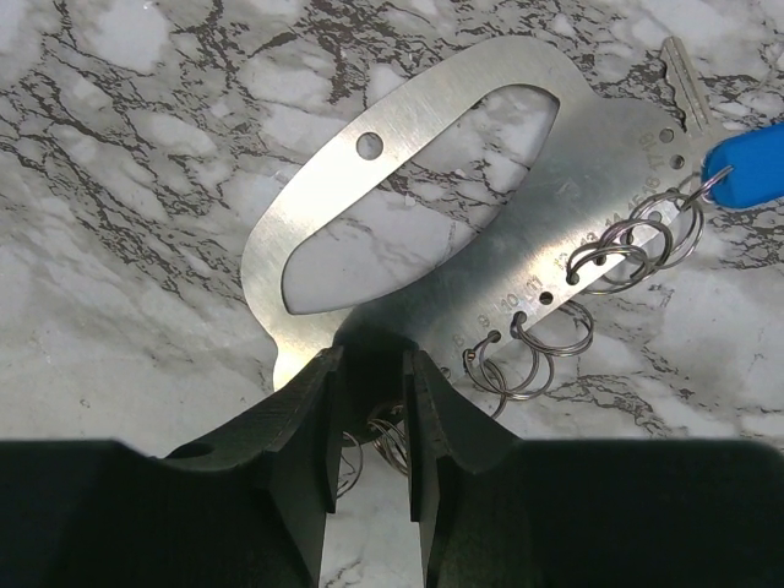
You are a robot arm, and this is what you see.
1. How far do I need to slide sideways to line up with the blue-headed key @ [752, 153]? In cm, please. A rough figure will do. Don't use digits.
twelve centimetres to the right
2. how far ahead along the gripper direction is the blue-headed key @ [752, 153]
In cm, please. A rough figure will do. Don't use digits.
five centimetres
